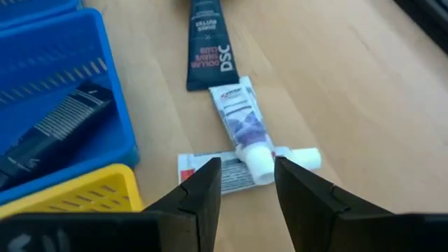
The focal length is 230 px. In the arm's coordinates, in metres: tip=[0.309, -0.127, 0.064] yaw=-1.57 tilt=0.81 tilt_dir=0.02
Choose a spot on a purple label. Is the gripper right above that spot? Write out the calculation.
Purple label: at (241, 126)
Spot straight below the gripper: (241, 185)
Gap right in the image ≈ -0.001 m
Gap up in the image ≈ 0.035 m
Image right, in the arm's axes = (cos(yaw), sin(yaw)) = (cos(-1.57), sin(-1.57)) = (0.001, -1.000)
Image up, in the arm's axes = (-sin(yaw), cos(yaw)) = (1.000, 0.001)
Move = gap right × image right + gap up × image up = -0.001 × (0.001, -1.000) + 0.035 × (1.000, 0.001) = (0.035, 0.001) m
New position = tip + move = (0.309, -0.127) + (0.035, 0.001) = (0.344, -0.126) m
Length of the move = √(0.035² + 0.001²) = 0.035 m
Lined up (within 0.02 m)? 0.035 ≥ 0.02, so no
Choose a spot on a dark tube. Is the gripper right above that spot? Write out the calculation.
Dark tube: at (208, 44)
Spot straight below the gripper: (241, 185)
Gap right in the image ≈ -0.026 m
Gap up in the image ≈ 0.120 m
Image right, in the arm's axes = (cos(yaw), sin(yaw)) = (cos(-1.57), sin(-1.57)) = (0.001, -1.000)
Image up, in the arm's axes = (-sin(yaw), cos(yaw)) = (1.000, 0.001)
Move = gap right × image right + gap up × image up = -0.026 × (0.001, -1.000) + 0.120 × (1.000, 0.001) = (0.120, 0.026) m
New position = tip + move = (0.309, -0.127) + (0.120, 0.026) = (0.429, -0.101) m
Length of the move = √(0.120² + 0.026²) = 0.123 m
Lined up (within 0.02 m)? 0.123 ≥ 0.02, so no
